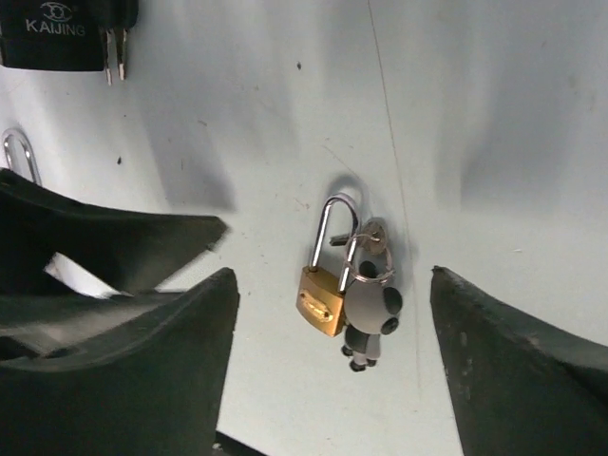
Prompt: Which sits closer to the camera, the surface at (224, 107) or the surface at (394, 308), in this frame?
Response: The surface at (394, 308)

Prompt: What's the distance from my viewpoint to the surface at (215, 127)?
Response: 0.235 meters

Prompt: Quick one: depth of the surface at (50, 20)?
Response: 0.251 meters

Prompt: How far apart are the surface at (39, 324) and the surface at (215, 127) in real space, point to point?
Response: 0.130 meters

Prompt: For the surface at (39, 324) and the surface at (583, 347), which is farther from the camera?
Response: The surface at (39, 324)

Prompt: Camera distance of the surface at (72, 304)?
Response: 0.163 meters

Prompt: Next, the distance between the surface at (394, 308) and the surface at (72, 304).
Response: 0.128 meters

Prompt: The surface at (50, 20) to the surface at (224, 107), how far?
Response: 0.123 meters

